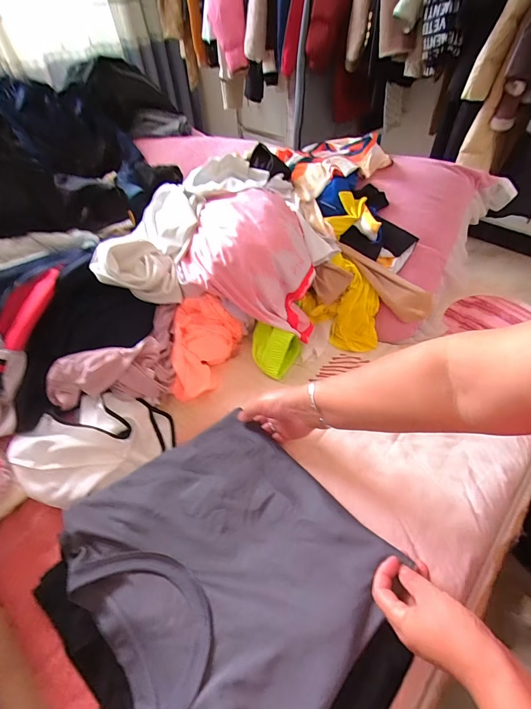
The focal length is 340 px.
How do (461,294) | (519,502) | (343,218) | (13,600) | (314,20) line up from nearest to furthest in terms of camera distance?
(13,600) → (519,502) → (343,218) → (461,294) → (314,20)

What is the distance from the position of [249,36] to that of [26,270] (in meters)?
1.519

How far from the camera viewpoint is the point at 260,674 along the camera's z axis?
0.349 meters

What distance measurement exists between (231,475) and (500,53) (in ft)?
4.061

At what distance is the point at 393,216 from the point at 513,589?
870 millimetres

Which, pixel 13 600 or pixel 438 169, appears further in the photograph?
pixel 438 169

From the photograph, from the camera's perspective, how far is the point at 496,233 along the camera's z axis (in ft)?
5.529

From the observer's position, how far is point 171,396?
1.926 feet

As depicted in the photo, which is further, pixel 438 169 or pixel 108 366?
pixel 438 169

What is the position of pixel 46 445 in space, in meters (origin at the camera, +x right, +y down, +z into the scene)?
(-0.310, 0.129, 0.489)

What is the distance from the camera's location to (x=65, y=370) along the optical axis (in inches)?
20.75

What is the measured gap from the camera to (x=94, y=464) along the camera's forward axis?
49.4 cm

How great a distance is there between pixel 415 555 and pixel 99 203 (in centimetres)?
91.2

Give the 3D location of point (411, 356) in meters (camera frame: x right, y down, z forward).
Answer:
(0.141, 0.002, 0.333)

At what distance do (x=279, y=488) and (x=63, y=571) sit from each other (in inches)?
11.32

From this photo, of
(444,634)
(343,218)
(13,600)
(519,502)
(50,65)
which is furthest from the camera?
(50,65)

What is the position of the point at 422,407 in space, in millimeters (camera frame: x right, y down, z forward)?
(150, 51, 330)

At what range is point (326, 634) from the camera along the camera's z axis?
1.194 feet

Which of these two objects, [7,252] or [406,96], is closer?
[7,252]

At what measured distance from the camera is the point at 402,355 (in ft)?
1.121

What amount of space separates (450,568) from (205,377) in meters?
0.439

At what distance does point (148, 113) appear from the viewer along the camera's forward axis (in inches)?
43.42

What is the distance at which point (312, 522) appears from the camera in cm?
44.2
